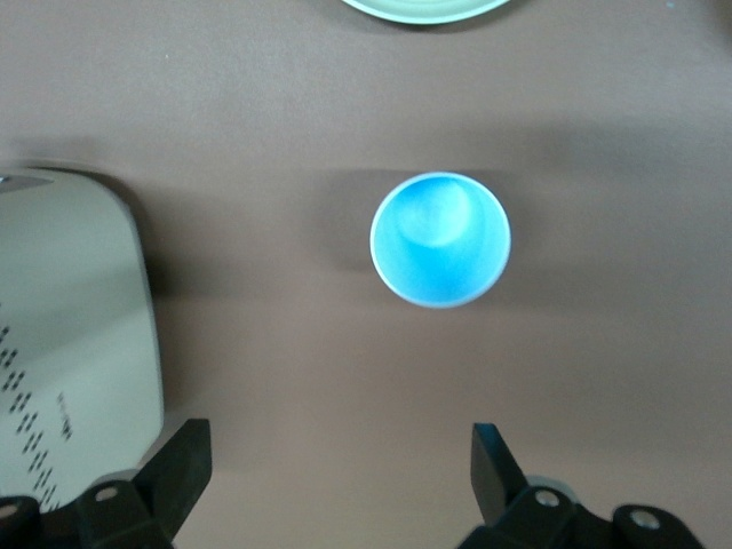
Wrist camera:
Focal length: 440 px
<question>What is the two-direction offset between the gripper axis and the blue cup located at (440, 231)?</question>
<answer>You'd move 2.4in to the right and 3.3in up.</answer>
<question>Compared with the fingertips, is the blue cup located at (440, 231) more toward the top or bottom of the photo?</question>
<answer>The blue cup located at (440, 231) is closer to the top edge than the fingertips.</answer>
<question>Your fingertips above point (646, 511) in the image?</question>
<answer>Yes.</answer>
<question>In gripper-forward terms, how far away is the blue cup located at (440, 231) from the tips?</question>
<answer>6.6in.</answer>
